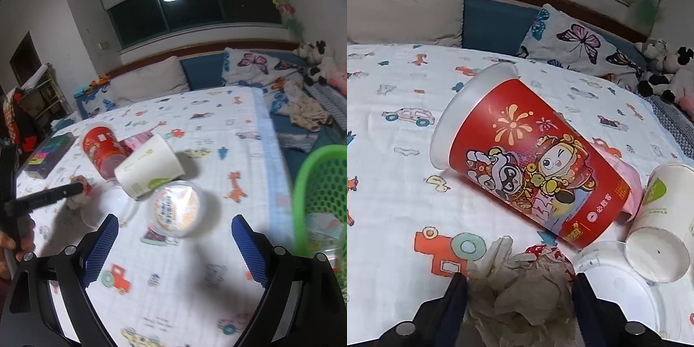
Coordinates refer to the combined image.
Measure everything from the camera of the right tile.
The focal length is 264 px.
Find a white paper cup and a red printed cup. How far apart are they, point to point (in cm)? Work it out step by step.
White paper cup: at (672, 216), depth ≈ 15.9 cm
Red printed cup: at (530, 166), depth ≈ 14.4 cm
Offset across the image ≈ 10.3 cm
Depth offset = 15.9 - 14.4 = 1.5 cm
Distance = √(offset across the image² + depth offset²) = √(10.3² + 1.5²) = 10.4 cm
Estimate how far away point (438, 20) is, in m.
0.762
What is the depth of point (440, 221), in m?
0.169
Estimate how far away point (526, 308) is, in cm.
10.9
